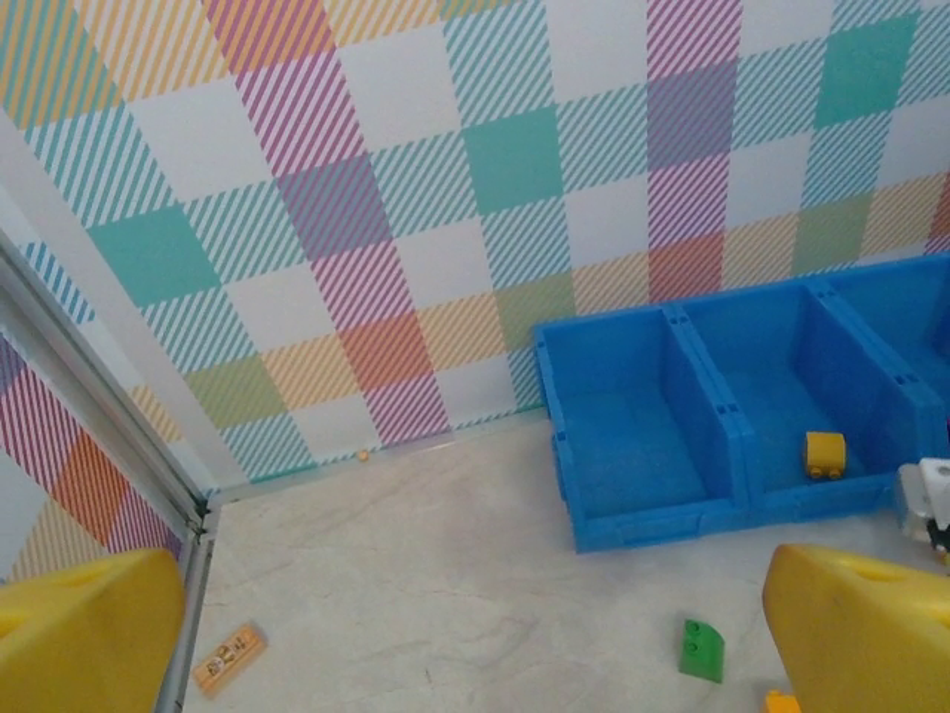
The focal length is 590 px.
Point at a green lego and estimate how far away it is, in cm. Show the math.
Position in the image: (704, 646)
Endpoints: (700, 677), (707, 624)
Span in pixels = √((707 - 700)² + (677 - 624)²) = 53 px
True span ≈ 4.0 cm
Distance = focal length · true span / span in pixels = 590 · 4.0 / 53 = 44.5 cm
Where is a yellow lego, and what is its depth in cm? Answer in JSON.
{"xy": [823, 446], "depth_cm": 55.6}
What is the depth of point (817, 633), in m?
0.08
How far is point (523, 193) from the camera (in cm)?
57.2
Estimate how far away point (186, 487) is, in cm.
70.6
